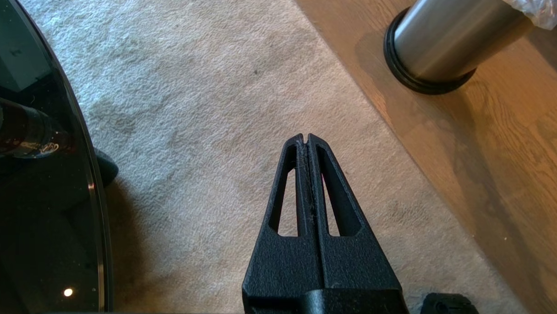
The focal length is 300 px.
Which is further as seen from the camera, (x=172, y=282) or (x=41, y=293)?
(x=172, y=282)

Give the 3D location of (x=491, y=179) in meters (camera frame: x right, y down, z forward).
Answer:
(0.492, 0.052, 0.681)

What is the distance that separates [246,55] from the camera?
72.3cm

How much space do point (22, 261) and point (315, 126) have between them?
569 millimetres

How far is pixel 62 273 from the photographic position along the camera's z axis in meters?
0.22

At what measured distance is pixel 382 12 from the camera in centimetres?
75.2

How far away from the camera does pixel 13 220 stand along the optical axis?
224 mm

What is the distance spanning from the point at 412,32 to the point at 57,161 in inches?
26.12

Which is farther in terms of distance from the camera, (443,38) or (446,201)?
(446,201)

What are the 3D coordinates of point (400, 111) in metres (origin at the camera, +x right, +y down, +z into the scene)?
(0.288, -0.106, 0.707)

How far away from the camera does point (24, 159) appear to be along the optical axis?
0.23 meters

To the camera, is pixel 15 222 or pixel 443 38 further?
pixel 443 38

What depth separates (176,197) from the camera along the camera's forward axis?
2.182 feet

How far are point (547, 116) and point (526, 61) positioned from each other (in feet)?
0.47

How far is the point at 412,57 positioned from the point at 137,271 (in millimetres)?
766

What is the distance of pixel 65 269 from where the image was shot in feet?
0.71

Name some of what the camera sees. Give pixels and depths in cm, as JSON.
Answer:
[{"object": "trash bin", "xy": [445, 41], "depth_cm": 56.0}]

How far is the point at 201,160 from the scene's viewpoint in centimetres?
67.9
